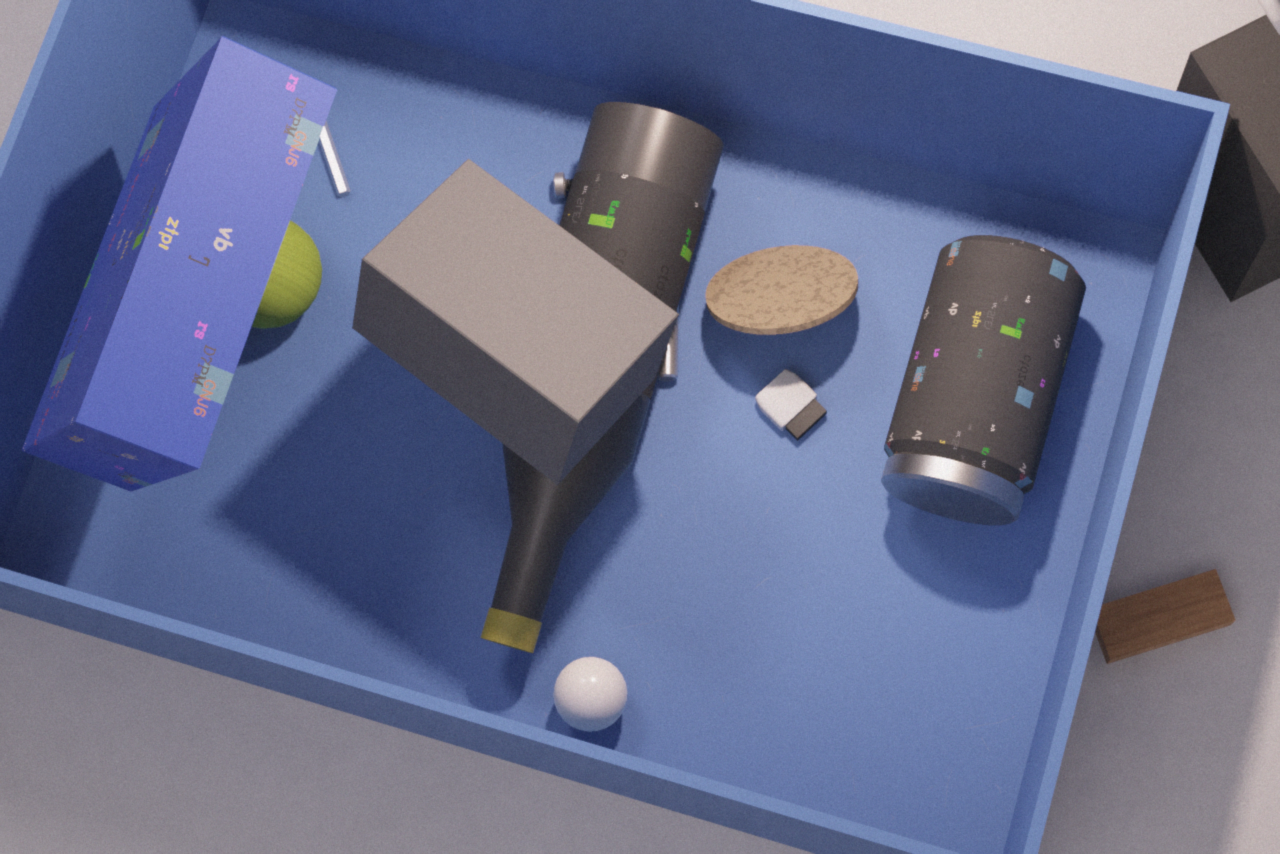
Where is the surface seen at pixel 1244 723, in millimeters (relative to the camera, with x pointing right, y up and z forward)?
(324, -159, 1187)

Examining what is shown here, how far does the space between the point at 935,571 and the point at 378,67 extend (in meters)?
0.449

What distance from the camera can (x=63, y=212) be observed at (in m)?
1.229

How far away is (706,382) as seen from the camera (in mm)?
1259

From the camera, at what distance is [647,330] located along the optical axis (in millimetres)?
1121

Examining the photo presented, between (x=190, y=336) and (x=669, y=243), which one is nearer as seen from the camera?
(x=190, y=336)

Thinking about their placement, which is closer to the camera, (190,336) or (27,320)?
(190,336)

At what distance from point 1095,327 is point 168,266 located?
20.41 inches

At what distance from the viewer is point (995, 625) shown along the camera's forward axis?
3.966 feet

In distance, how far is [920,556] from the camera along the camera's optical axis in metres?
1.222

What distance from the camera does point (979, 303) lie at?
1.174 metres

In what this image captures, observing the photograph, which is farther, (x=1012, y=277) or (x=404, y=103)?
(x=404, y=103)

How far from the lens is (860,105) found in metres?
1.223

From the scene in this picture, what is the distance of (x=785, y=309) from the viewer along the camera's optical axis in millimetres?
1218

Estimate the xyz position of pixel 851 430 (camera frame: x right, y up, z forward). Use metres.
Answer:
(0.119, -0.002, 1.245)

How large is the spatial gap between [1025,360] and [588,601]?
275 mm

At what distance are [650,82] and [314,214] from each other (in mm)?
213
